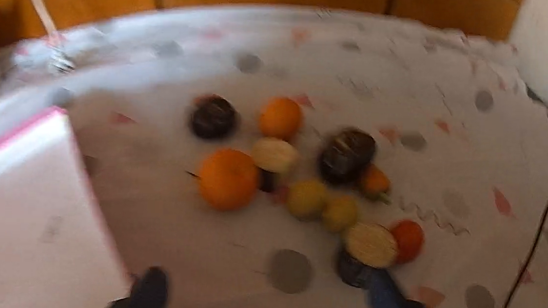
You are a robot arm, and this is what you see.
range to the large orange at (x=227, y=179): 0.19 m
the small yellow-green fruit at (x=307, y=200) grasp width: 0.03 m
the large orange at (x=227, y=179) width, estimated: 0.04 m
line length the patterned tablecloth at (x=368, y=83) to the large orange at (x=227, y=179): 0.24 m
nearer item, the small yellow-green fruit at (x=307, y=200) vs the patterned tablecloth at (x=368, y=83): the small yellow-green fruit
